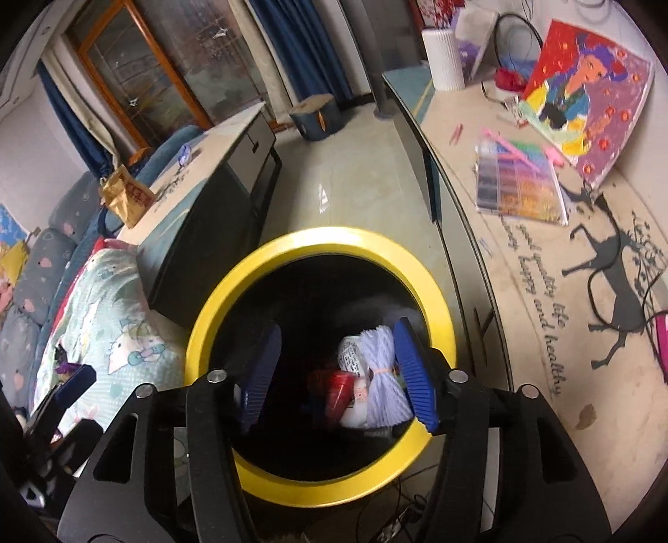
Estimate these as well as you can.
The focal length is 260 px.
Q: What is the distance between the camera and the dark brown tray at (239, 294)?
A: Not in this picture.
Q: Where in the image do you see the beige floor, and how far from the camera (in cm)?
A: (334, 184), 121.0 centimeters
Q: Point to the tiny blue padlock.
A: Not in the image.
